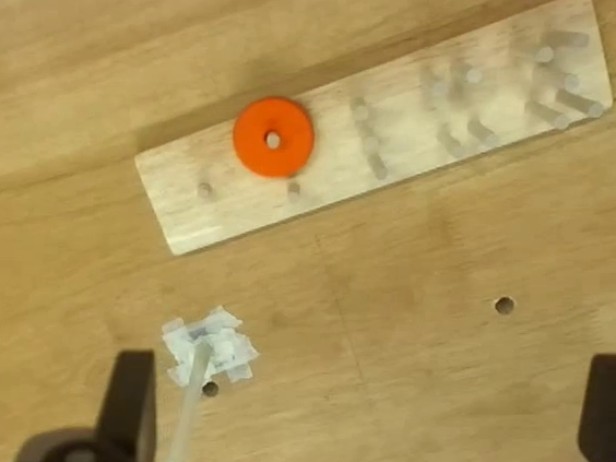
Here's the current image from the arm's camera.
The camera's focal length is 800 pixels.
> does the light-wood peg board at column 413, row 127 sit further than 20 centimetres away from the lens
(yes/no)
yes
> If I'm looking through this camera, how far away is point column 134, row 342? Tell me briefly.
The depth of point column 134, row 342 is 42.3 centimetres.
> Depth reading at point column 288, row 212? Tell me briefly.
Point column 288, row 212 is at a depth of 39.8 centimetres.
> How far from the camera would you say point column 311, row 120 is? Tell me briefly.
From the lens, point column 311, row 120 is about 38.7 centimetres away.
